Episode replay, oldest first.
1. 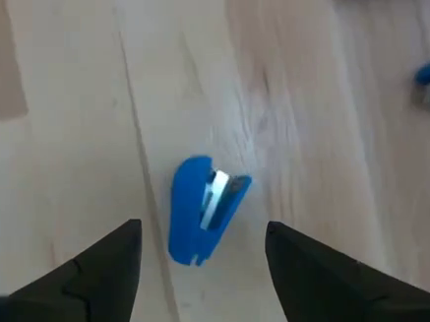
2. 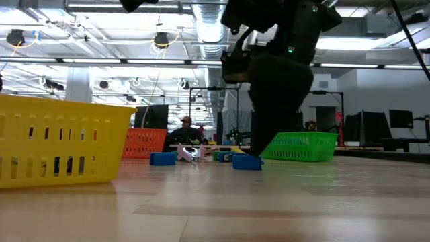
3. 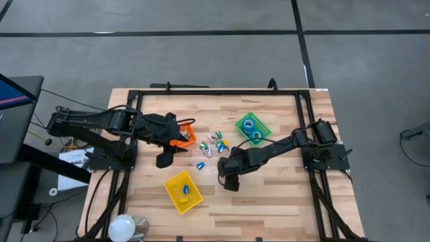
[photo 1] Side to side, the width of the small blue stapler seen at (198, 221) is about 2.3 centimetres.
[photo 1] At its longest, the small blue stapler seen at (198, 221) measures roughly 3.6 centimetres.
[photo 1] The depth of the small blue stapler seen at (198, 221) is 11.4 centimetres.
